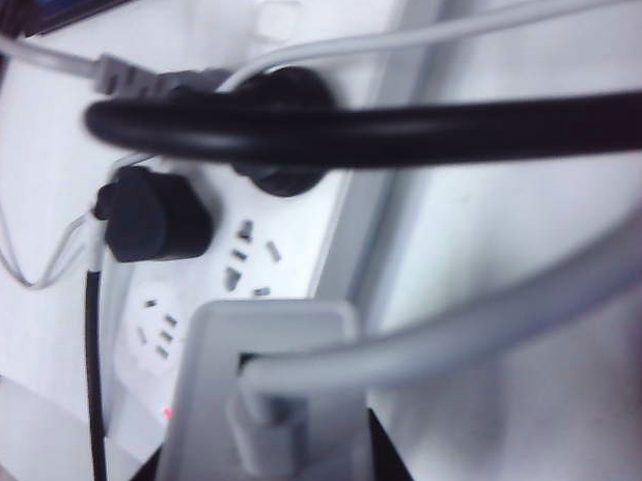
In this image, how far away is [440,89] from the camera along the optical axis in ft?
0.463

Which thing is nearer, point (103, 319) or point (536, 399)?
point (536, 399)

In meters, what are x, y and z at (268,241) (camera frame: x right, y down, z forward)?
(-0.017, 0.000, 0.148)

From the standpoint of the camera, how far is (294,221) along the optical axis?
0.142m

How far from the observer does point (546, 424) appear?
12.2cm

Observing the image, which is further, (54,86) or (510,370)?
(54,86)

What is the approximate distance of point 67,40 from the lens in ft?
0.985

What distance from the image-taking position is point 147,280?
18.8cm

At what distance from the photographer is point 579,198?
117 mm

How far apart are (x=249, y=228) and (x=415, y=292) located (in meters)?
0.057

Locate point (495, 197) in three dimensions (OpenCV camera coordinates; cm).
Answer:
(4.8, -1.2, 13.1)

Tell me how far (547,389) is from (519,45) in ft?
0.299

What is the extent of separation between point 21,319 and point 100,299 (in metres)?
0.125

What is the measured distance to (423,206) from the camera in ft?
0.475

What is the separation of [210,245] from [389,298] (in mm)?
65

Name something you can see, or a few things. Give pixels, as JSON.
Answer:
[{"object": "charger", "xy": [261, 383]}]

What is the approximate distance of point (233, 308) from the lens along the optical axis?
0.310 feet

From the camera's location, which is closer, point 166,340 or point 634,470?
point 634,470
